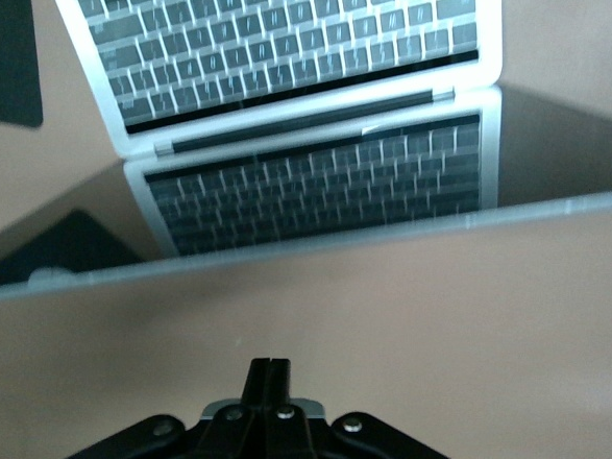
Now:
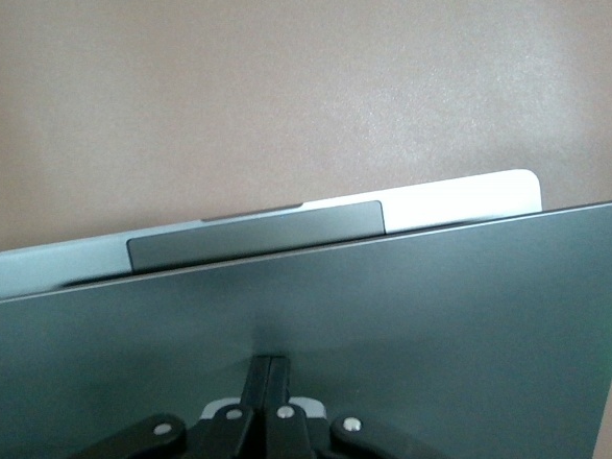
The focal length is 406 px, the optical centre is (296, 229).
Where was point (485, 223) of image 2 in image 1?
out of view
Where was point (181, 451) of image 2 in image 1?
on the gripper
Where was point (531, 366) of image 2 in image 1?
out of view
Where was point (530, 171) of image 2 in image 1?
out of view
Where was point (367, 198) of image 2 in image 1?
out of view
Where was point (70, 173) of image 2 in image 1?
out of view
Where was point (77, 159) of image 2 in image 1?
out of view
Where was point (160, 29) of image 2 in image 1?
out of view
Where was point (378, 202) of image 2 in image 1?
out of view
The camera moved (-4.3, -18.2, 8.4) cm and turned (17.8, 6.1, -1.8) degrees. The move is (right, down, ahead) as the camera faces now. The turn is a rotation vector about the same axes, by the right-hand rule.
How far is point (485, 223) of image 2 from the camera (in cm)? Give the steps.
Same point in image 1: out of view, so can't triangulate
Depth ≈ 14.3 cm
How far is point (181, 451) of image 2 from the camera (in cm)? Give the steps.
Same point in image 1: it moves with the camera, so can't triangulate
Depth ≈ 10.7 cm
